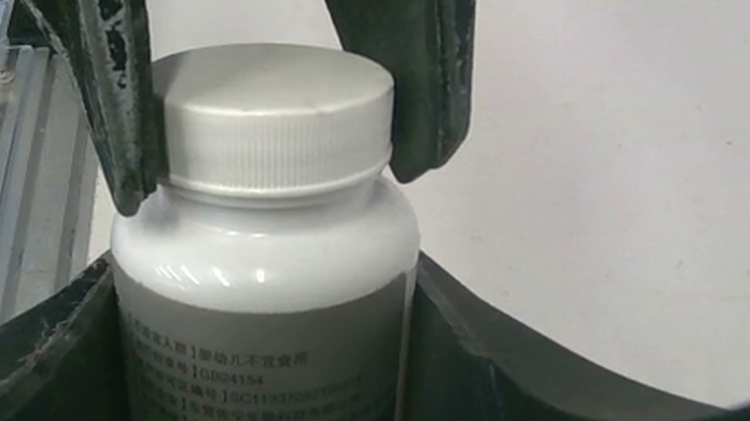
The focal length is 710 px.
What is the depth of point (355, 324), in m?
0.10
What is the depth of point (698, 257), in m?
0.39
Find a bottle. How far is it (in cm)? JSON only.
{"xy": [268, 396], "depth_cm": 10.2}
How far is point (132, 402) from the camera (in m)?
0.12
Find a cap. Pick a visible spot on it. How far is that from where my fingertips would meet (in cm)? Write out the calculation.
Where the fingertips would meet: at (268, 258), depth ≈ 14.9 cm
Cap: at (277, 120), depth ≈ 9.1 cm
Ahead = object depth − fingertip depth = 9.1 − 14.9 = -5.8 cm
Right of the fingertips ≈ 0.2 cm
Down from the fingertips ≈ -2.5 cm
Distance = √(ahead² + right² + down²) = √((-5.8)² + 0.2² + (-2.5)²) = 6.3 cm
